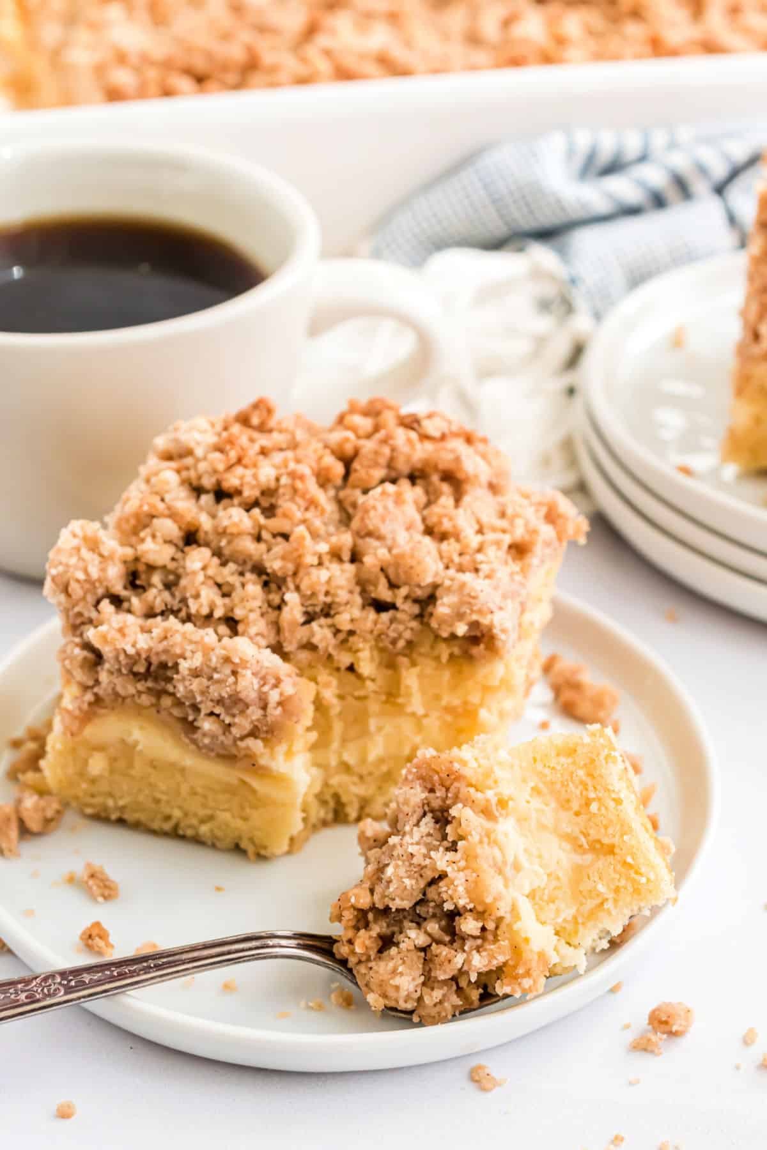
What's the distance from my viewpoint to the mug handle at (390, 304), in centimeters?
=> 46.6 cm
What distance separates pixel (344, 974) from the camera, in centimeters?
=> 35.6 cm
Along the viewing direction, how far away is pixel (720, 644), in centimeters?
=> 45.0 cm
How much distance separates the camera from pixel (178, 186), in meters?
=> 0.477 m
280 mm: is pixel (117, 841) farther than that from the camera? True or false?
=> true
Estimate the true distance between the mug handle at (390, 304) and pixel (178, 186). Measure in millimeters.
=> 57 mm
